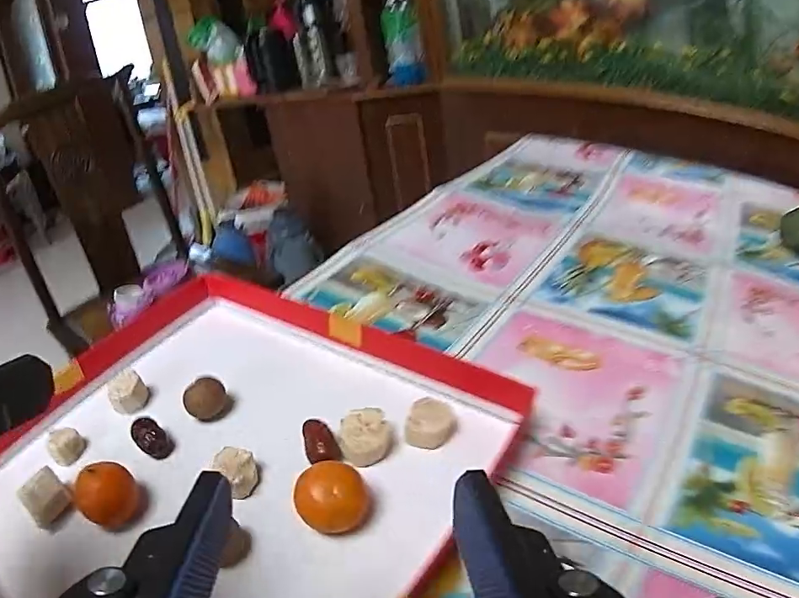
Input: Judging by the image, how wide do you think the orange at pixel (328, 491) is?
Output: About 0.030 m across.
Input: What distance is the orange at pixel (328, 491) from the camera at?
Output: Approximately 0.205 m.
